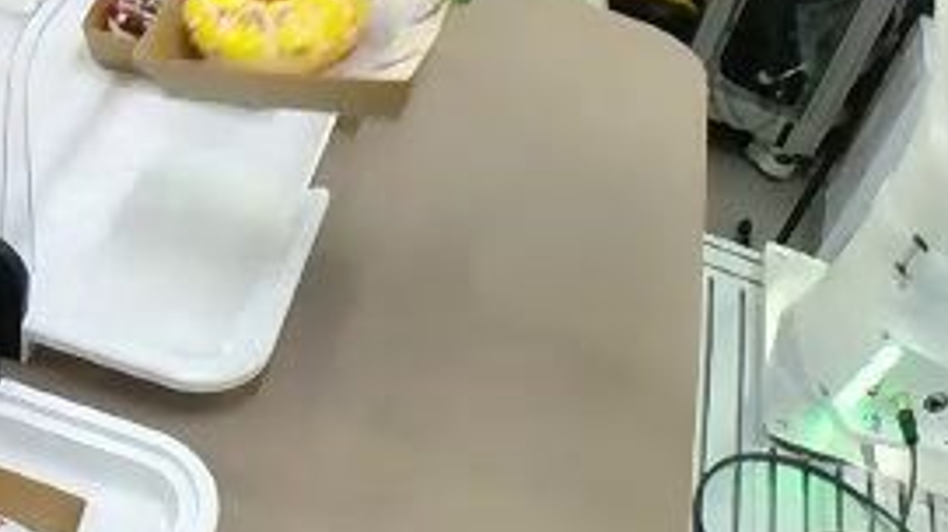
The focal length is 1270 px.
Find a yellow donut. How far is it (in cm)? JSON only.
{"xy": [267, 8], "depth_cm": 61.3}
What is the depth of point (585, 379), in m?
0.737
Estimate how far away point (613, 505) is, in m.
0.683
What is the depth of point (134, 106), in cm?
80.4
